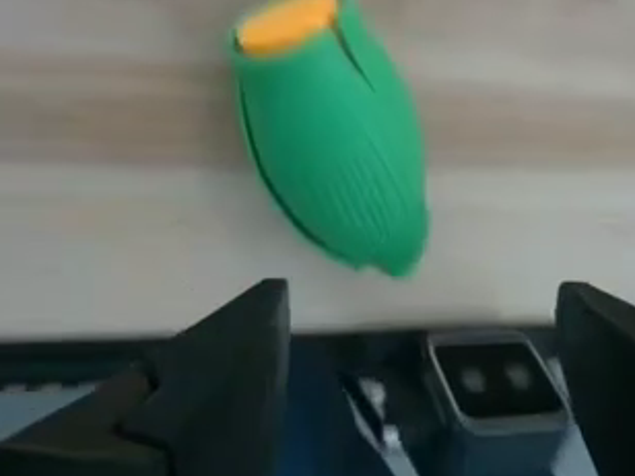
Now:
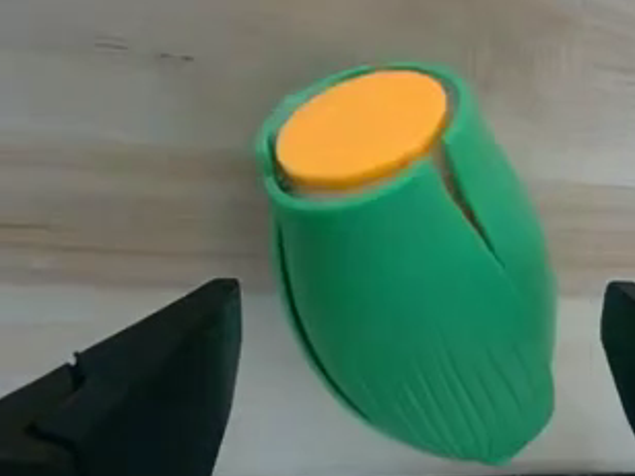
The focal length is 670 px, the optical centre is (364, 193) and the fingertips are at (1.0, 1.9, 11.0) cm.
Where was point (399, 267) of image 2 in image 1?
[314, 99]
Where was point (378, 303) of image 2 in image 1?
[304, 126]
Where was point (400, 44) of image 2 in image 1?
out of view
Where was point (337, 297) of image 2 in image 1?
[279, 124]
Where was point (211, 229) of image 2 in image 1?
[193, 120]
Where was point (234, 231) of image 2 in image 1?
[208, 121]
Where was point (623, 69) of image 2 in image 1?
out of view
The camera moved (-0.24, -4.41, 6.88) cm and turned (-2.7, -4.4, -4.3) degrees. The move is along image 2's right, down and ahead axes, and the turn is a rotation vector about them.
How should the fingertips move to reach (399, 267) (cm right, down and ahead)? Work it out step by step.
Same point in image 1: (314, 99)
Lens distortion: small
With the camera's turn undone = (314, 99) rotated by (2.7, 4.4, 4.3) degrees = (374, 65)
Shift in y = 65 − 267 = -202 px
Pixels from centre = 65 − 193 = -128 px
Depth = (focal length × move down − pixels from centre × move ahead) / shift = (670 × (-4.41) − (-128) × 6.88) / (-202) = (-2954.7 − (-880.64)) / (-202) = -2074.06 / (-202) = 10.3 cm
Right of the camera = (x − centre x) × depth / focal length = (399 − 364) × 10.3 / 670 = 0.5 cm
Down from the camera = (y − centre y) × depth / focal length = (267 − 193) × 10.3 / 670 = 1.1 cm
Offset = (right, down, depth) − fingertips = (0.5, 1.1, 10.3) − (1.0, 1.9, 11.0) = (-0.5, -0.8, -0.7) cm
Between the fingers? yes
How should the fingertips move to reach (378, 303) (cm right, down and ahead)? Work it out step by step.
Same point in image 1: (304, 126)
Lens distortion: small
With the camera's turn undone = (304, 126) rotated by (2.7, 4.4, 4.3) degrees = (362, 92)
Shift in y = 92 − 303 = -211 px
Pixels from centre = 92 − 193 = -101 px
Depth = (focal length × move down − pixels from centre × move ahead) / shift = (670 × (-4.41) − (-101) × 6.88) / (-211) = (-2954.7 − (-694.88)) / (-211) = -2259.82 / (-211) = 10.7 cm
Right of the camera = (x − centre x) × depth / focal length = (378 − 364) × 10.7 / 670 = 0.2 cm
Down from the camera = (y − centre y) × depth / focal length = (303 − 193) × 10.7 / 670 = 1.8 cm
Offset = (right, down, depth) − fingertips = (0.2, 1.8, 10.7) − (1.0, 1.9, 11.0) = (-0.8, -0.1, -0.3) cm
Between the fingers? yes
